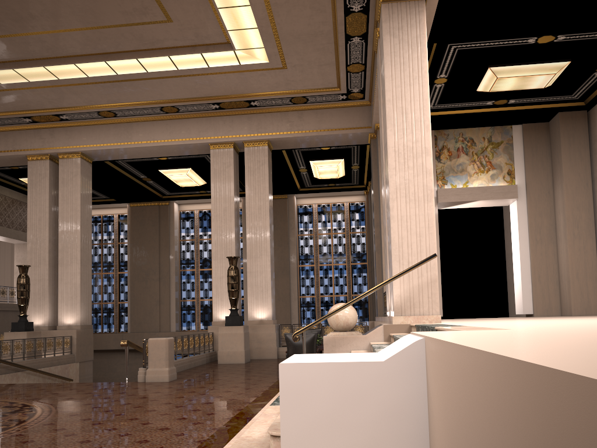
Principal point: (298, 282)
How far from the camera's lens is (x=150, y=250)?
22251mm

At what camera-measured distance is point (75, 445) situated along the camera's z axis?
15.4ft

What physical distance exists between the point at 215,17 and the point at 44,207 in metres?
8.46

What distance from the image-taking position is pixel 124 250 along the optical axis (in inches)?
908

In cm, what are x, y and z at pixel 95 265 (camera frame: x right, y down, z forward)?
(-917, -81, 2318)

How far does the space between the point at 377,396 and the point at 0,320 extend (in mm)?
19462

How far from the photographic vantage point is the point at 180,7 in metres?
10.4

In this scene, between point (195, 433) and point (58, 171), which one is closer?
point (195, 433)

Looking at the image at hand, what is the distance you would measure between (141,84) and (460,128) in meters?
8.81

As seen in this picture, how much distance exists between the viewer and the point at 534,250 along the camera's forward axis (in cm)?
1408

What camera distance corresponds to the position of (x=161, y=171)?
18.1 metres

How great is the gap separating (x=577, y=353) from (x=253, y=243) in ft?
44.8

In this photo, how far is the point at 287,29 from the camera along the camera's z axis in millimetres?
11054

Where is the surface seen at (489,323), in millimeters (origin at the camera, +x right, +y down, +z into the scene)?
(2468, 523, 6639)

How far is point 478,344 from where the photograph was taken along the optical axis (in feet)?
6.94

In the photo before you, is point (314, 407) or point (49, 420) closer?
point (314, 407)

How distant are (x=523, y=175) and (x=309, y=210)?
9.87m

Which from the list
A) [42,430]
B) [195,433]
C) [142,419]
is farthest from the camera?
[142,419]

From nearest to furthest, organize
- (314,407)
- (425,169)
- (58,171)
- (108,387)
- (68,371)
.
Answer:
(314,407)
(425,169)
(108,387)
(68,371)
(58,171)

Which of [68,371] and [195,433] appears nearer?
[195,433]

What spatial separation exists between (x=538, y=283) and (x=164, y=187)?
14193mm

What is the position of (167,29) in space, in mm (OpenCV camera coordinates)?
(-2842, -5503, 11154)

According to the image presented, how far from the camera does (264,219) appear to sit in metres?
15.0
